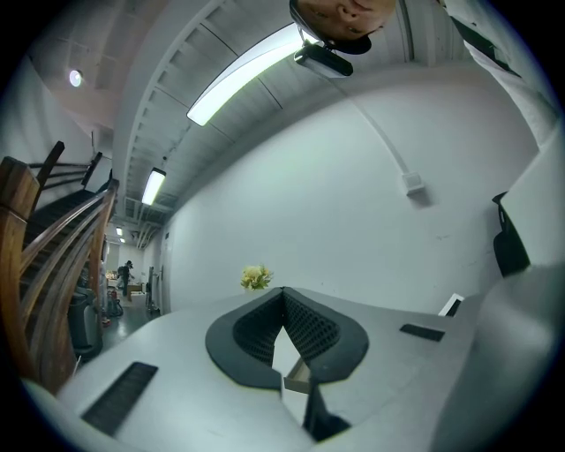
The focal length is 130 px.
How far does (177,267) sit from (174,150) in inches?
68.61

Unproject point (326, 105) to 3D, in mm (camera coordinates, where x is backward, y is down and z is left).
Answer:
(-841, -973, -359)

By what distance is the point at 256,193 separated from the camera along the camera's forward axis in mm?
1017

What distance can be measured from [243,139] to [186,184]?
5.195 ft

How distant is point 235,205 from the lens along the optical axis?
114.3 cm

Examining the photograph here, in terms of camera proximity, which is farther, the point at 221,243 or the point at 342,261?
the point at 221,243

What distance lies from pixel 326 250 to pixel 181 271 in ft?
6.664

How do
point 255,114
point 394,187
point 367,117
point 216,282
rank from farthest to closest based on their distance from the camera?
point 255,114 → point 216,282 → point 367,117 → point 394,187

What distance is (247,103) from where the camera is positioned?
107.3 cm

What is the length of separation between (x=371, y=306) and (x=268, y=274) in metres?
0.485

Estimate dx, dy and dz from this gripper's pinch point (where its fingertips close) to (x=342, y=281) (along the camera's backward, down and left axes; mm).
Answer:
(-448, 209, -269)

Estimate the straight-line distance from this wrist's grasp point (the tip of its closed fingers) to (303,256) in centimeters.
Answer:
60.5

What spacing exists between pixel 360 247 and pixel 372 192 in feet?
0.890

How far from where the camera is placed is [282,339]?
0.467 metres

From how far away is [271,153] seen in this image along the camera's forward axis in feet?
3.422

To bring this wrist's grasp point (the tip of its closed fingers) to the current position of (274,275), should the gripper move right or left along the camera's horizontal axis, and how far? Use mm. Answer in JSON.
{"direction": "left", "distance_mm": 56}

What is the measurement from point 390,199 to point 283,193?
0.612 meters

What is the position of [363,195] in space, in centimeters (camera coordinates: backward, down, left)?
(-58.8, -14.3, -39.8)

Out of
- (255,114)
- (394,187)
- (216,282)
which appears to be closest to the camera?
(394,187)

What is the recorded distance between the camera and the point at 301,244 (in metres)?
0.716

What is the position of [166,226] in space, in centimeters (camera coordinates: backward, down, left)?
(-270.7, 4.8, 288.5)

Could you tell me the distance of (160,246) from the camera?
279.2 centimetres

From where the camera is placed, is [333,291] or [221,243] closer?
[333,291]

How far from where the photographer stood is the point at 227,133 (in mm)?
1382

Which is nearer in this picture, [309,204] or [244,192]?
[309,204]

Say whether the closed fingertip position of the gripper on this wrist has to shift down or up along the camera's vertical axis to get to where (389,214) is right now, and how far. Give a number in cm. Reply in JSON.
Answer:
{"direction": "up", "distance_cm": 10.1}

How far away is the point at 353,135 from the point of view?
0.673 meters
